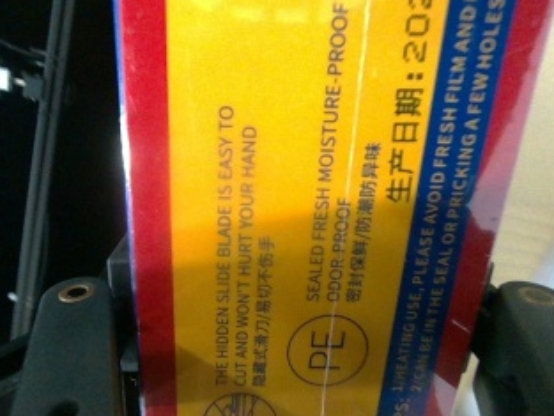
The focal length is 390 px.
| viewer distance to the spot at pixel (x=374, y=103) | 6.2 cm. |
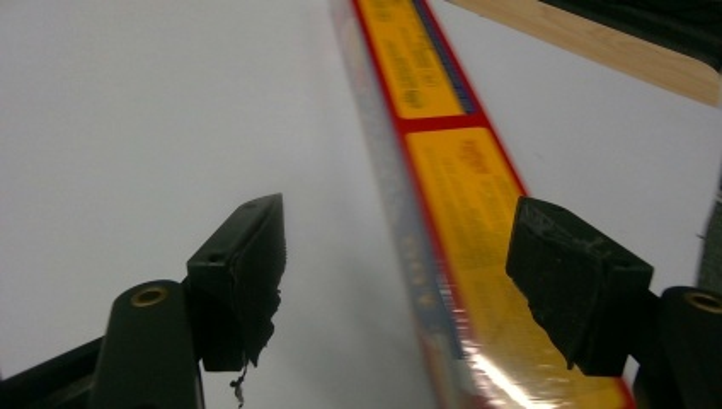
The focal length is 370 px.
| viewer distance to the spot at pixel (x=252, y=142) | 24.5 cm. |
